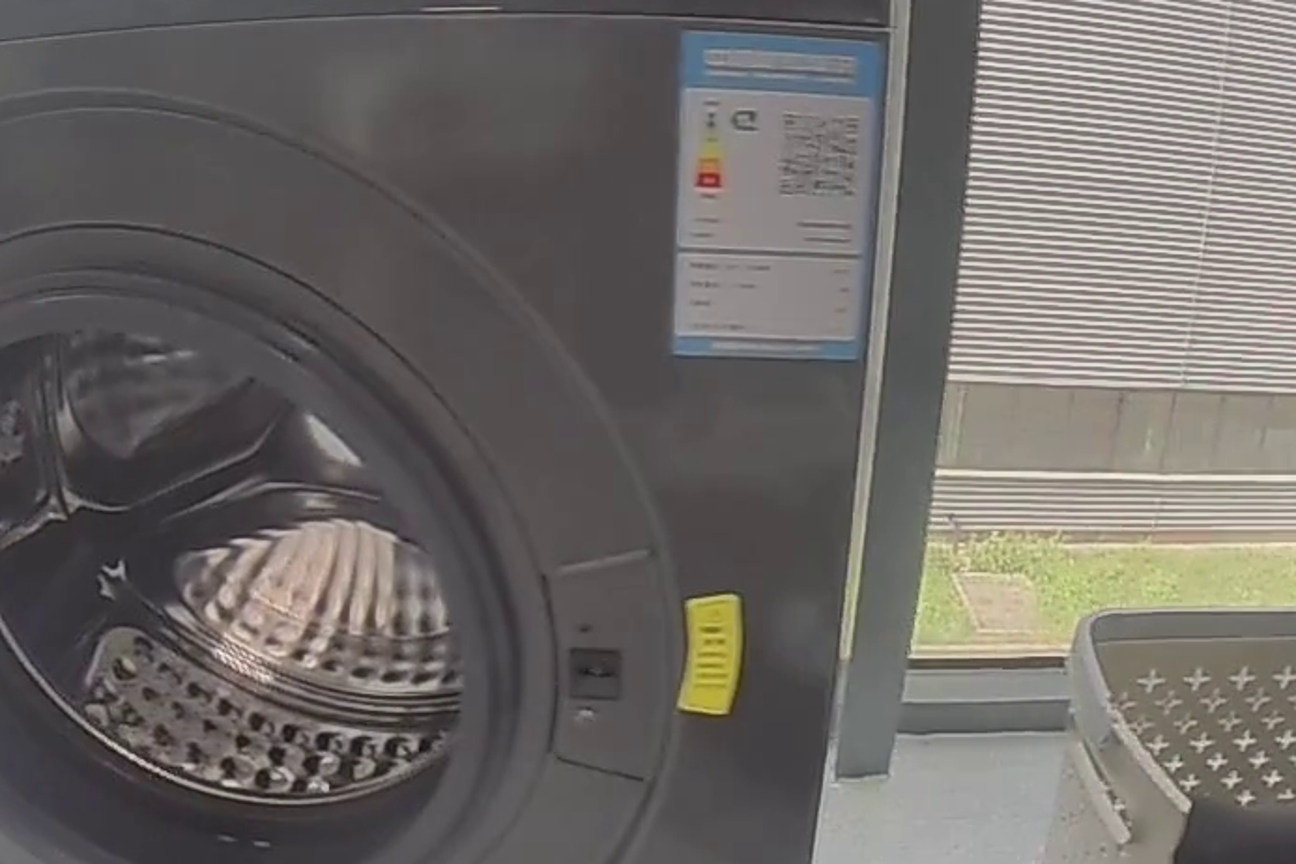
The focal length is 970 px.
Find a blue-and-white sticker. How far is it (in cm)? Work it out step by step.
Position in the image: (778, 118)
Edges: (772, 357), (783, 33)
Size in pixels = √((783 - 772)² + (357 - 33)²) = 324 px
True size ≈ 10.8 cm
Distance from the camera = focal length · true size / size in pixels = 970 · 10.8 / 324 = 32.3 cm
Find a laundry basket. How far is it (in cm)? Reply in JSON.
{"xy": [1190, 707], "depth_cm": 67.8}
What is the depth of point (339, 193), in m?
0.319
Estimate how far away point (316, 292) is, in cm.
33.7
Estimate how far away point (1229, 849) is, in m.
0.425
